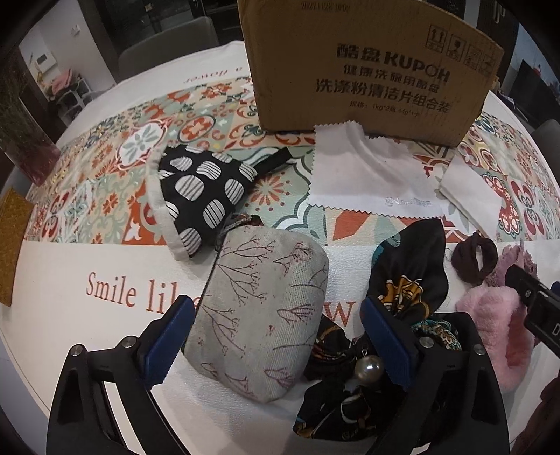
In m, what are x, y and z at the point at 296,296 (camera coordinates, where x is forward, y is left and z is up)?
(0.096, -0.009, -0.027)

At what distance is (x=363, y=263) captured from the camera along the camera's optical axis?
0.463ft

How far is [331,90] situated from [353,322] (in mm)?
179

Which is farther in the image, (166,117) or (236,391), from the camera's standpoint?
(166,117)

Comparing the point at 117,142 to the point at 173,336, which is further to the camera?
the point at 117,142

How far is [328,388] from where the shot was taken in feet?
0.322

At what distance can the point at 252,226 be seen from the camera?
144mm

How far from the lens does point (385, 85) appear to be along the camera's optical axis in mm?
130

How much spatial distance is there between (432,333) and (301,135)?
7.87 inches

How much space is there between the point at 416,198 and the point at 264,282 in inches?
5.73

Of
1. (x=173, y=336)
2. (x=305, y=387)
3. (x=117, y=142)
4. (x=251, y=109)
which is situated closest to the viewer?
(x=173, y=336)

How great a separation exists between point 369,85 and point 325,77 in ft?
0.127

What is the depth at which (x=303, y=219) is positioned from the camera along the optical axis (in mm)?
159

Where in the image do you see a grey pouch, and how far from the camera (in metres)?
[261, 315], 0.104 metres

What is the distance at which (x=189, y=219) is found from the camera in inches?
4.84

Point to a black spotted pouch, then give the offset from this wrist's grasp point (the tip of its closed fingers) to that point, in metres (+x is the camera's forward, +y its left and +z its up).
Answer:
[207, 189], offset (0.004, 0.046, 0.067)

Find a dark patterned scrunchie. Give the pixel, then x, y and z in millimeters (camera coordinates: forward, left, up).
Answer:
(403, 280), at (111, -75, -25)

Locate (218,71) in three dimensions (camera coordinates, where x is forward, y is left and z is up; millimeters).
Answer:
(304, 111, 312)

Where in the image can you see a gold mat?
(12, 245)

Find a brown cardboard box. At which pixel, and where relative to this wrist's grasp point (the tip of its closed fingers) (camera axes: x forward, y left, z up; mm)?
(371,70), offset (-10, -75, 168)

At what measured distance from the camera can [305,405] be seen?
9.7cm

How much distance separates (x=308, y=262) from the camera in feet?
0.337

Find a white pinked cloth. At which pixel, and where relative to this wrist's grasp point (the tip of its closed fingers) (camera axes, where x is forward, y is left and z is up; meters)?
(368, 179), offset (0.037, -0.077, 0.085)
